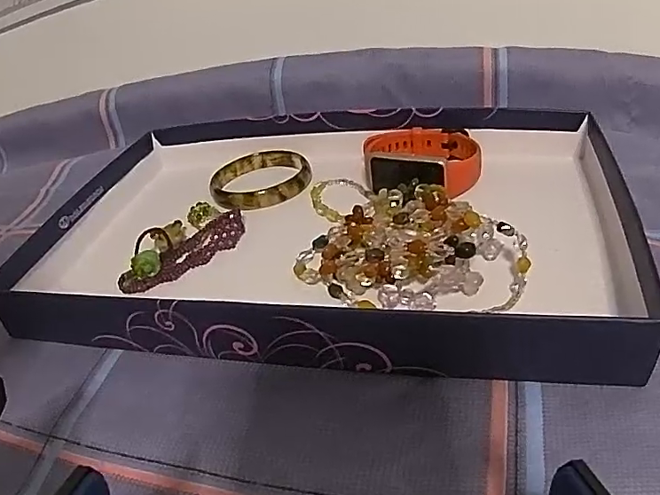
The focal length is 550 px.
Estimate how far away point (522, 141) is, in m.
0.303
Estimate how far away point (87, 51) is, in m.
0.445
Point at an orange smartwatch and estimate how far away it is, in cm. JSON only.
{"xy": [454, 168], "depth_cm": 27.0}
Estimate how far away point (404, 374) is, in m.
0.195
